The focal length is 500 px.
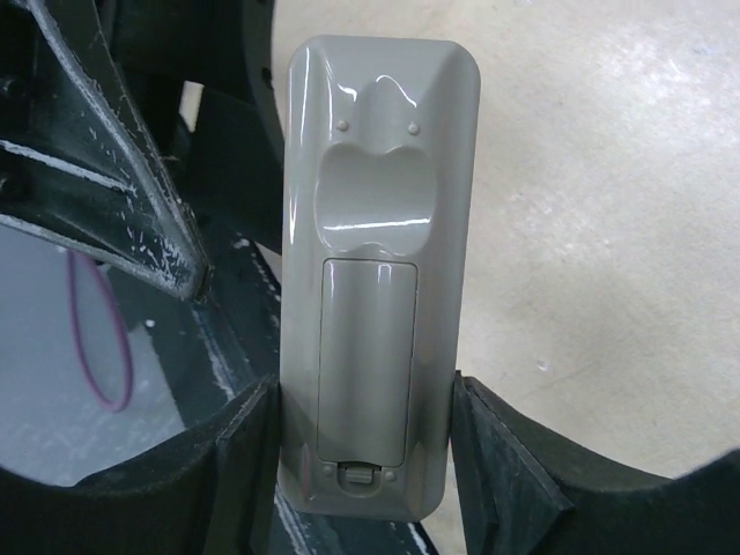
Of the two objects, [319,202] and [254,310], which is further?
[254,310]

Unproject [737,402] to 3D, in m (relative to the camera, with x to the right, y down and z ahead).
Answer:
(0.141, 0.048, 0.188)

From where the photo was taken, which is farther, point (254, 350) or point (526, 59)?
point (254, 350)

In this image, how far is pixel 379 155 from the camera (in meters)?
0.123

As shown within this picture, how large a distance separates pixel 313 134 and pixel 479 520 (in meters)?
0.094

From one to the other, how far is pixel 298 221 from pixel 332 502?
0.252 ft

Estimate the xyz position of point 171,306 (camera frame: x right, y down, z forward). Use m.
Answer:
(-0.143, 0.021, 0.362)

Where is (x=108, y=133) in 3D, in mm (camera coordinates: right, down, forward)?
(-73, -40, 139)

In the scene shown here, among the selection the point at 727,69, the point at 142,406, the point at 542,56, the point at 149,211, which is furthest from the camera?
the point at 142,406

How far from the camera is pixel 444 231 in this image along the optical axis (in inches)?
4.98

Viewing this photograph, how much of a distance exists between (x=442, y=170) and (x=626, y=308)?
136 millimetres

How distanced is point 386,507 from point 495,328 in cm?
12.6

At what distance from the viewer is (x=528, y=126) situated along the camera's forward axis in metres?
0.252

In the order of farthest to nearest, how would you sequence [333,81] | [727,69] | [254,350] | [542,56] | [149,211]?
[254,350]
[542,56]
[727,69]
[149,211]
[333,81]

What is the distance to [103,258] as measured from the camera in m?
0.151

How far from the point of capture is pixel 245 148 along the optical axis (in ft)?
0.671

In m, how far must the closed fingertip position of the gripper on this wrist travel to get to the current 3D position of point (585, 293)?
0.126

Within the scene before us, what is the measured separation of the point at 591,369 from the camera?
8.56 inches

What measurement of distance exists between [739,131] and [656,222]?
48 millimetres

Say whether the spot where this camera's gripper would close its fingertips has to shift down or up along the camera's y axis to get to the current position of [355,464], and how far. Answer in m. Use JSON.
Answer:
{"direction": "down", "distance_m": 0.023}

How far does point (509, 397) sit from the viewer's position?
0.234 meters

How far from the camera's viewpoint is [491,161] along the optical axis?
0.850ft

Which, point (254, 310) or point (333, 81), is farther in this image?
point (254, 310)

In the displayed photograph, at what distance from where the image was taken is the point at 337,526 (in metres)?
0.265

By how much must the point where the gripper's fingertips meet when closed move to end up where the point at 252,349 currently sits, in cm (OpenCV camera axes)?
(-7.4, 1.8, 17.1)

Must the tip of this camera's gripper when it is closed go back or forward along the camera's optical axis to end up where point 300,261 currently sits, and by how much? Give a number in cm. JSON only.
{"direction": "back", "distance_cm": 1.8}

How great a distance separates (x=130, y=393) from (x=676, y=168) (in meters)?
0.372
